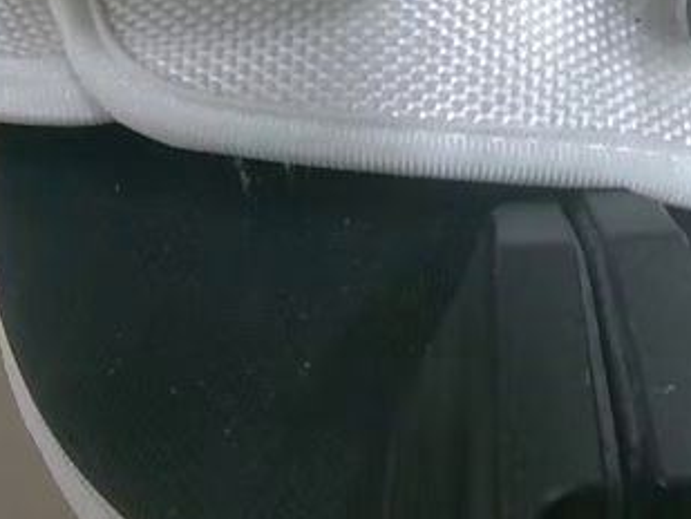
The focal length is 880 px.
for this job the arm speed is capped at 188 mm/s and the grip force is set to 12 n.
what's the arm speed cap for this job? 188 mm/s
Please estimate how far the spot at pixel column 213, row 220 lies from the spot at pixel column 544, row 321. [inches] 2.3 inches
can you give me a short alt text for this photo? white woven material above a dark surface, close up
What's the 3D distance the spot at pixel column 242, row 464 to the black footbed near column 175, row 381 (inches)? 0.5 inches
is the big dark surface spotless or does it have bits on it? it has small pale specks scattered on it.
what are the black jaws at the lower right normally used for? they're used for gripping and picking things up.
